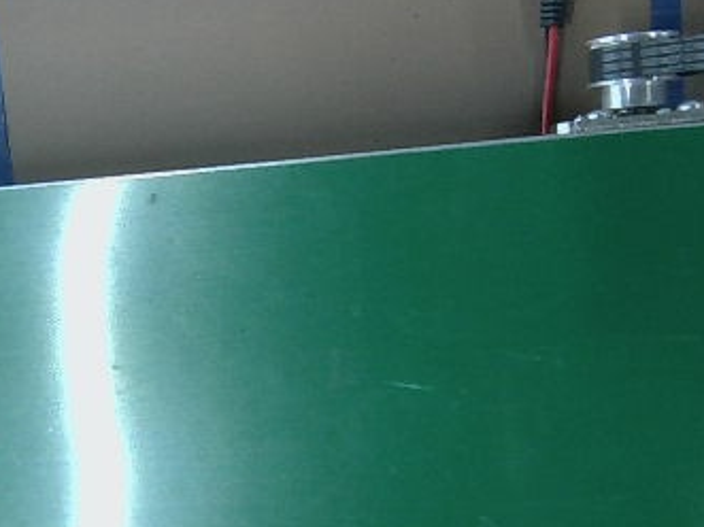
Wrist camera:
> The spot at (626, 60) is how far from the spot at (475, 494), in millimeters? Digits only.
135
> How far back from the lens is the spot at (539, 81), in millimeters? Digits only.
340
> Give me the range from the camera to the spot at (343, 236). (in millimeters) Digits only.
286
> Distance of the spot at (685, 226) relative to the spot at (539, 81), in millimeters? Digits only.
90
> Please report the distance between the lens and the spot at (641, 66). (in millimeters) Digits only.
292
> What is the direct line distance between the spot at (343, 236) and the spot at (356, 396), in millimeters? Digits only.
47
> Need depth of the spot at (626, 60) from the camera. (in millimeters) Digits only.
294
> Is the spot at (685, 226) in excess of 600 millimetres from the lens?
no
